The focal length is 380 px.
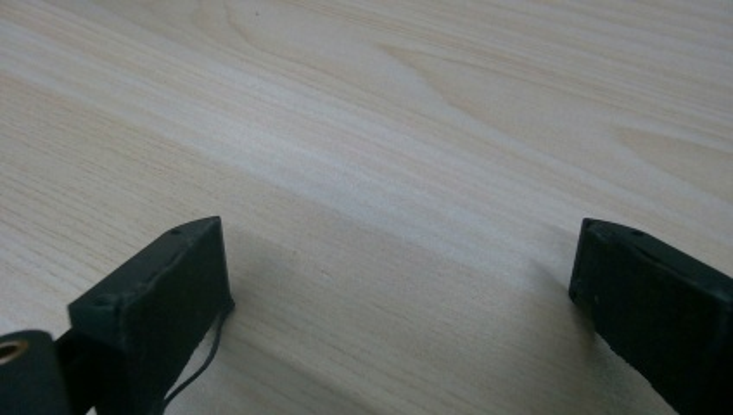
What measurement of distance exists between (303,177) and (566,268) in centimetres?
8.0

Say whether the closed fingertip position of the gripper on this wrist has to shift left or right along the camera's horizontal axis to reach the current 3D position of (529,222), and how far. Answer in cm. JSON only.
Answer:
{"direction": "right", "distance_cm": 3.9}

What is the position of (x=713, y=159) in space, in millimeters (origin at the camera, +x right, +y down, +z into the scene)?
(111, -15, 119)

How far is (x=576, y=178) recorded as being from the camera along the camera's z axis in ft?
0.380

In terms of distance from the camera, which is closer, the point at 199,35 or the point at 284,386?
the point at 284,386

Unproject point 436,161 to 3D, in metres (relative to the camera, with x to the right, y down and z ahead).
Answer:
(0.022, -0.014, 0.119)

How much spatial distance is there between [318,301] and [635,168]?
0.347 ft

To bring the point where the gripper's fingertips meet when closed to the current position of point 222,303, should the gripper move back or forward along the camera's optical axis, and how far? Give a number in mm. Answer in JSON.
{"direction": "back", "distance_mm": 20}

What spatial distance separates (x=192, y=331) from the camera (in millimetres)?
69

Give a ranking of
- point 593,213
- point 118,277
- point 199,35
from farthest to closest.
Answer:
point 199,35 > point 593,213 > point 118,277

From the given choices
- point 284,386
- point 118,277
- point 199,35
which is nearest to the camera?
point 118,277

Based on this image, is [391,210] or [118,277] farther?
[391,210]

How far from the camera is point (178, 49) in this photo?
143 mm

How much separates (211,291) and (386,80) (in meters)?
0.095

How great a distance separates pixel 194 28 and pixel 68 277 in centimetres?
10.3

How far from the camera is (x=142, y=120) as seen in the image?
12.8 cm

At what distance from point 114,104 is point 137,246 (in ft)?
0.190

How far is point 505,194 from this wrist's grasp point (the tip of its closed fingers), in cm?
3.5

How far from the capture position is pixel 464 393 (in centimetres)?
8.9

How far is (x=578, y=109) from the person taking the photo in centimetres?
12.9

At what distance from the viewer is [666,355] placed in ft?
0.210

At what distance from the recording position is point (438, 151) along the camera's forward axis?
0.121 m

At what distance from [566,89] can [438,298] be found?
0.298 ft

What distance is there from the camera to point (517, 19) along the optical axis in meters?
0.150

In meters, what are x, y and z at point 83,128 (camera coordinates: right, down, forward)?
(-0.095, -0.026, 0.126)

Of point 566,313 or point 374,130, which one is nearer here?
point 566,313

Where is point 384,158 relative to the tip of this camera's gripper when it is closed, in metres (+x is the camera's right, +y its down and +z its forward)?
(-0.003, -0.022, 0.007)
